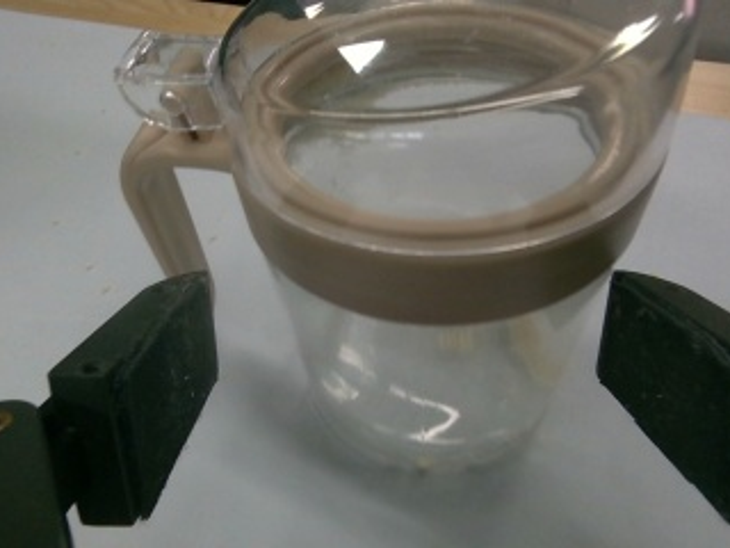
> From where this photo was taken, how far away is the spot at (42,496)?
About 2.0 inches.
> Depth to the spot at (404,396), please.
About 6.1 inches.
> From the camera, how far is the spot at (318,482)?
About 5.6 inches.
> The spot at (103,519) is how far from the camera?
About 2.7 inches.
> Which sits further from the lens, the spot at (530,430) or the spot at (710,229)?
The spot at (710,229).
